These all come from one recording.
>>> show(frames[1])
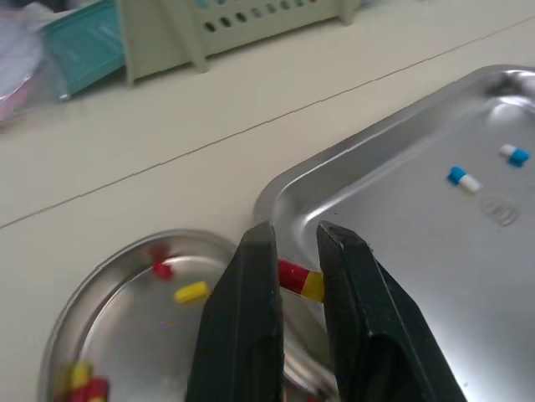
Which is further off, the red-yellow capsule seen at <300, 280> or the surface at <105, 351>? the surface at <105, 351>
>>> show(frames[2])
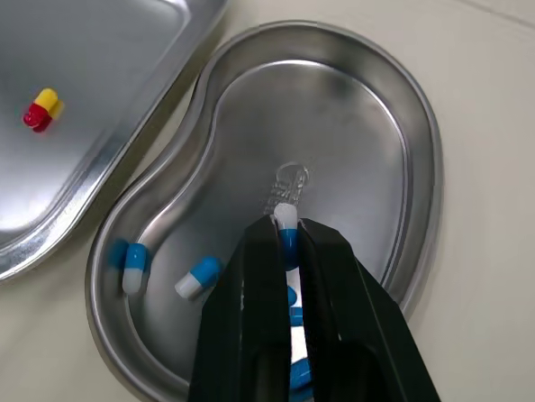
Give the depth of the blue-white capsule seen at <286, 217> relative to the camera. approx. 103 mm
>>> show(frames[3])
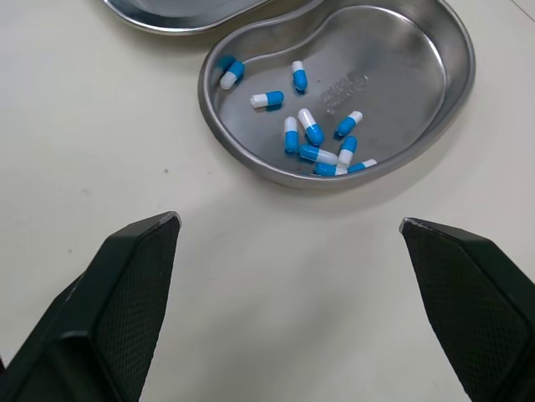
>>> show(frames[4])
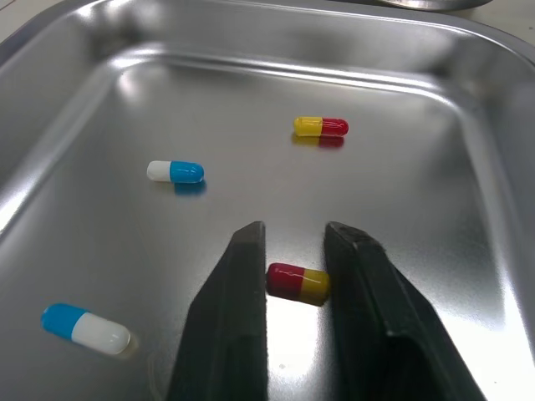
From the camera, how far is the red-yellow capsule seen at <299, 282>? approx. 93 mm
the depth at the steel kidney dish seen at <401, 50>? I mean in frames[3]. approx. 218 mm
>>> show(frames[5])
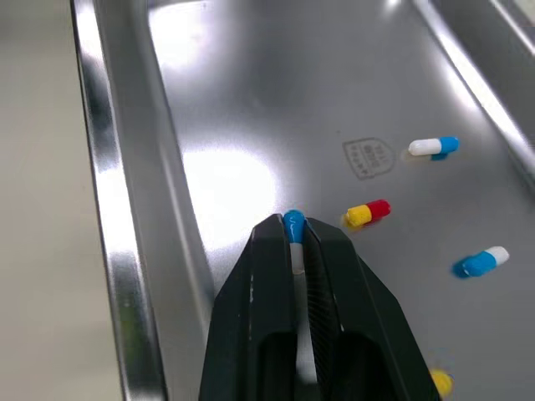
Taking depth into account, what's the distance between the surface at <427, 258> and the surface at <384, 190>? approx. 34 mm
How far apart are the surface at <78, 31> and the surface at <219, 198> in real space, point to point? approx. 88 mm
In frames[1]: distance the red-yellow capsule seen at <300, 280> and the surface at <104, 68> approx. 341 mm
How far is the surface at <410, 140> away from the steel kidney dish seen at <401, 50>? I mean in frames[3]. approx. 71 mm
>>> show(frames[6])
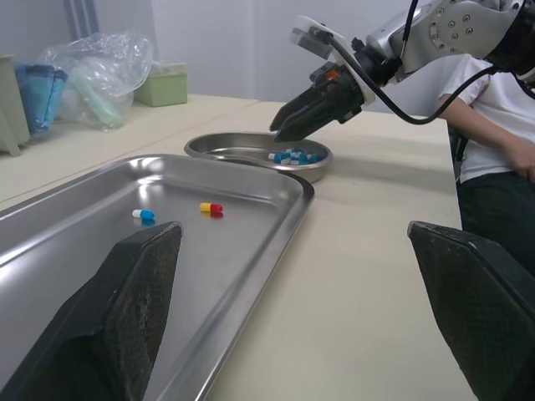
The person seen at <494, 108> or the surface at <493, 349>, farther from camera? the person seen at <494, 108>
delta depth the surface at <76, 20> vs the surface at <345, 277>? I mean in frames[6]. approx. 798 mm
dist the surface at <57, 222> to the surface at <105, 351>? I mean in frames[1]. approx. 117 mm
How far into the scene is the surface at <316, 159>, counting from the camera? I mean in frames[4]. approx. 126 mm
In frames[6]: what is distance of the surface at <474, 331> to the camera approx. 72 mm
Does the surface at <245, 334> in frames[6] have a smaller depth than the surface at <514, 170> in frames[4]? no
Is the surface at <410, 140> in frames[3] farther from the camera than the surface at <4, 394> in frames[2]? yes
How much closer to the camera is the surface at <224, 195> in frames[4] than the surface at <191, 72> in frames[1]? 259 mm
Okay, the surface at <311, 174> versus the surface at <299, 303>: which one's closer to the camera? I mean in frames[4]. the surface at <299, 303>
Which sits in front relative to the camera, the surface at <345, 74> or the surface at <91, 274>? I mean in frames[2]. the surface at <91, 274>
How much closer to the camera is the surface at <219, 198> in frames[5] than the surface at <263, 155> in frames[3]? 46 mm
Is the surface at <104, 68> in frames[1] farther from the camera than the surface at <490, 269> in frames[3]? yes
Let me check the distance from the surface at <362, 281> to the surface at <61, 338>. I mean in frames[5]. approx. 103 mm
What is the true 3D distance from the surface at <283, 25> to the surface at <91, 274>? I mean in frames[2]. approx. 146 mm
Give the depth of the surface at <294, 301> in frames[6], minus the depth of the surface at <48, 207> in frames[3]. 35 mm
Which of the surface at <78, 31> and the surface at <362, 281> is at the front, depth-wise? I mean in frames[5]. the surface at <362, 281>
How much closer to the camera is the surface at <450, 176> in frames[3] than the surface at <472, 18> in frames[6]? 94 mm
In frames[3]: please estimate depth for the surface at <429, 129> approx. 183 mm
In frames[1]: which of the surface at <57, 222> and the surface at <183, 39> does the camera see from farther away the surface at <183, 39>
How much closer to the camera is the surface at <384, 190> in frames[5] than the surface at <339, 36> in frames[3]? 69 mm
